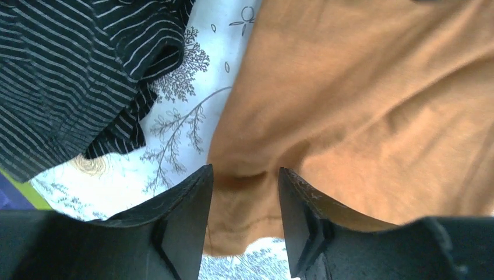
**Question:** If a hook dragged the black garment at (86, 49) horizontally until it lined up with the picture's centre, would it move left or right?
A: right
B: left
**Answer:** A

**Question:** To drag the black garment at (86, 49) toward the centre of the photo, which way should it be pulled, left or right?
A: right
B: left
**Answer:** A

